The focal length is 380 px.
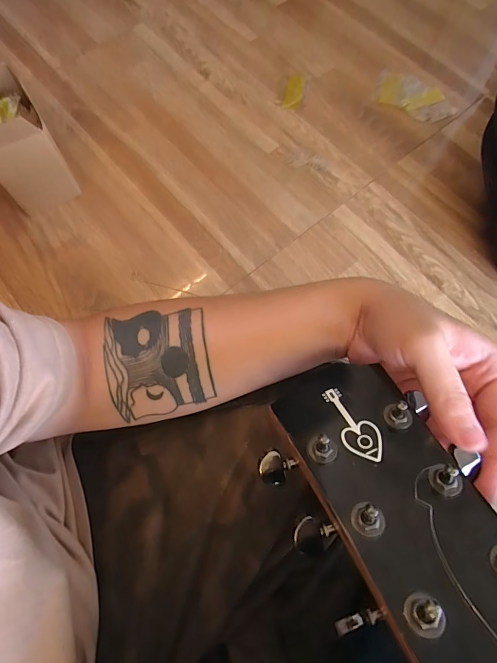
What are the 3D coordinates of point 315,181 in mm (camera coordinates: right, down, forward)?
(117, -262, 663)

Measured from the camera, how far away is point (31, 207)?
623 mm

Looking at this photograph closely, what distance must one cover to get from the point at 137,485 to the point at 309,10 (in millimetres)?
927

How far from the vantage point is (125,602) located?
11.54 inches

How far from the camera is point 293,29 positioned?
76.1cm

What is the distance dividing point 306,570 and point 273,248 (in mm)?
463

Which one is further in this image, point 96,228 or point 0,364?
point 96,228

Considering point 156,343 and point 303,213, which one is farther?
point 303,213

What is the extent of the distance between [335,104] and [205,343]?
24.84 inches

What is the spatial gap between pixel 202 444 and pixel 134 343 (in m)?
0.10

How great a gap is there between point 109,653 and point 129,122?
0.76 meters

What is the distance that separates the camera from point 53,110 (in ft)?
2.43

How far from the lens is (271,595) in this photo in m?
0.30

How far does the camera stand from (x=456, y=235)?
619mm

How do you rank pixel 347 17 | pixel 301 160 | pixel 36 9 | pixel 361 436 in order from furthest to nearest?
pixel 36 9, pixel 347 17, pixel 301 160, pixel 361 436

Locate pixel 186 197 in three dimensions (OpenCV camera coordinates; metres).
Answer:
(-0.108, -0.232, 0.659)

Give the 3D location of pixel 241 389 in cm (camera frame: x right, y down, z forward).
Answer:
(-0.5, 4.6, 30.2)

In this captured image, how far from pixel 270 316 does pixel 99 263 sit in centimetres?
43.1

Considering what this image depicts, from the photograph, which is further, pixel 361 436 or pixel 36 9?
pixel 36 9

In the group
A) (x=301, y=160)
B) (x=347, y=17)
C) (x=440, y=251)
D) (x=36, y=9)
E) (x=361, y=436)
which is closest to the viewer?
(x=361, y=436)

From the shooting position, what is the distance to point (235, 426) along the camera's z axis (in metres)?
0.31

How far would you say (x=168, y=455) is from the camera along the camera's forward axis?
0.32 metres

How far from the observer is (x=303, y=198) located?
2.128ft
